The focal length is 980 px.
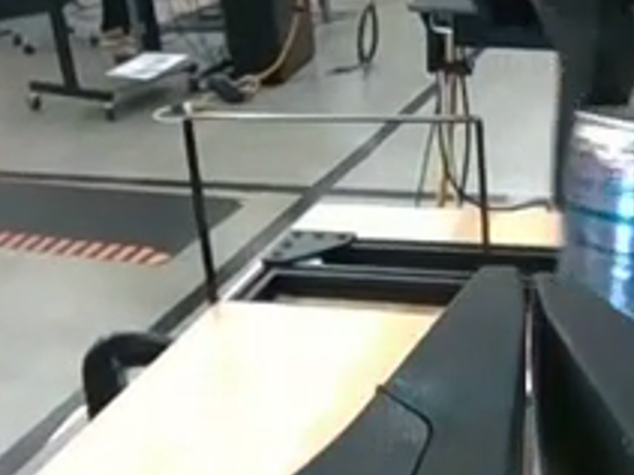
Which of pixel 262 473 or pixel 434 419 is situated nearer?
pixel 434 419

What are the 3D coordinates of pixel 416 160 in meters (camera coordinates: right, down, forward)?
(0.369, -0.282, 3.535)

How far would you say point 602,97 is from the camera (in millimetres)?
283

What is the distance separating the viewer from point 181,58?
4.599 meters

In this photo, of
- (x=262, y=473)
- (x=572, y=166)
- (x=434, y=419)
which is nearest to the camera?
(x=434, y=419)

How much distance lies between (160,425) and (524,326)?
1.643 ft

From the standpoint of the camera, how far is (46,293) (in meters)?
2.869

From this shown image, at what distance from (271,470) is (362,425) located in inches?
18.02

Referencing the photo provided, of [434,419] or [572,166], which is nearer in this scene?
[434,419]

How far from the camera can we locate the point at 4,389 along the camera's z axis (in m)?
2.415

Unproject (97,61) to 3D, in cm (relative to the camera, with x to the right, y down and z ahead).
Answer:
(-105.6, -86.9, 486.4)

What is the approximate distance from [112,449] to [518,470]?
0.514 metres

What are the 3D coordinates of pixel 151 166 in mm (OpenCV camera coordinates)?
(-599, -270, 3705)

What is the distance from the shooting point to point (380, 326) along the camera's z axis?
0.640 m

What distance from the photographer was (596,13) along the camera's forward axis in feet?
0.915

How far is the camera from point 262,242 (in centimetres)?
310.1

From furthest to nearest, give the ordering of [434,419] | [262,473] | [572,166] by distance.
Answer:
[262,473] > [572,166] > [434,419]

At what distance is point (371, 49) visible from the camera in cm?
481.2

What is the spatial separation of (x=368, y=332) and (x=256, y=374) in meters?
0.077

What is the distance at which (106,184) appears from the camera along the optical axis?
11.858 feet

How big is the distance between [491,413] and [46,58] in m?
5.593

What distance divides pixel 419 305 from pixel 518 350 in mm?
662
